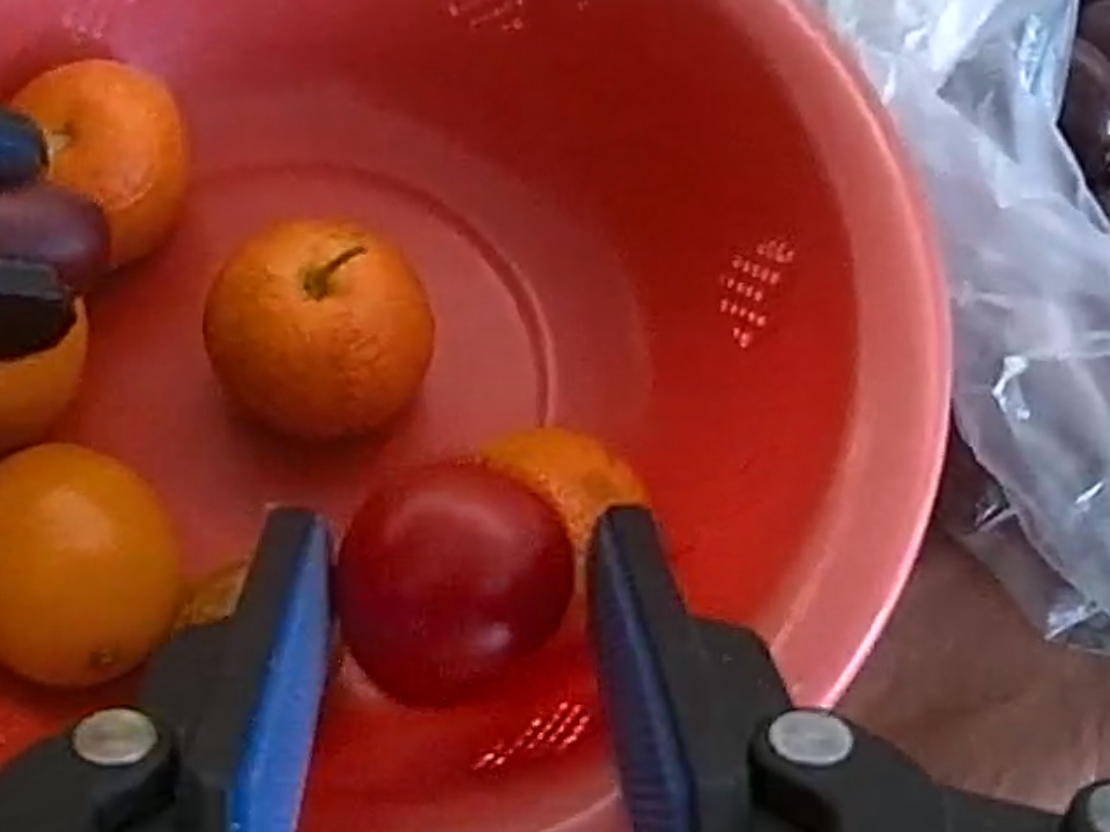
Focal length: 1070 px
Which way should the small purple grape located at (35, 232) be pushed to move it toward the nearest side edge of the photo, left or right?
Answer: Left.
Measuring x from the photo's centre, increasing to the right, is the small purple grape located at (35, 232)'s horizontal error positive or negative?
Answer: Negative.
